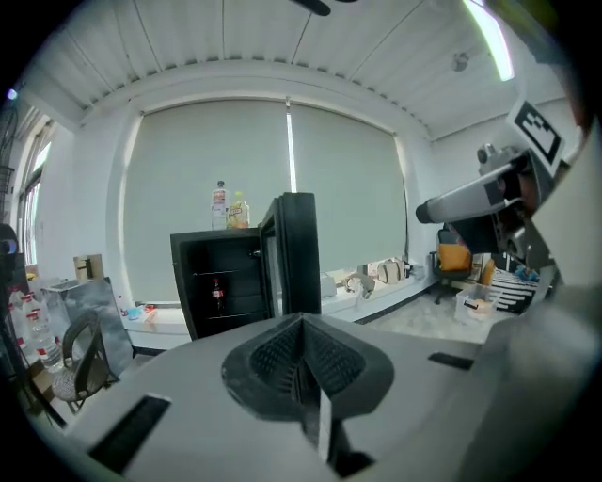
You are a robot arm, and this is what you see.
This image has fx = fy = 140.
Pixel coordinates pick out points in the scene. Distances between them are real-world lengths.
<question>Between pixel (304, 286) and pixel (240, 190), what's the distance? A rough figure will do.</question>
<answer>1.3 meters</answer>
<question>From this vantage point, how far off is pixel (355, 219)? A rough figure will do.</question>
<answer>1.5 meters</answer>
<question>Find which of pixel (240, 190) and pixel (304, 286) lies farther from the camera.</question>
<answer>pixel (240, 190)</answer>
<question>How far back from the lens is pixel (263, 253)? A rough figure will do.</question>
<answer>0.5 meters</answer>
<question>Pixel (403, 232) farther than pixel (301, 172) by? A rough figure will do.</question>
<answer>0.5 meters</answer>
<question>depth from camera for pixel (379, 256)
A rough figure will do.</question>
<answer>1.7 meters</answer>
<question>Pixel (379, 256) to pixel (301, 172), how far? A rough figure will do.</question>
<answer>1.4 meters</answer>
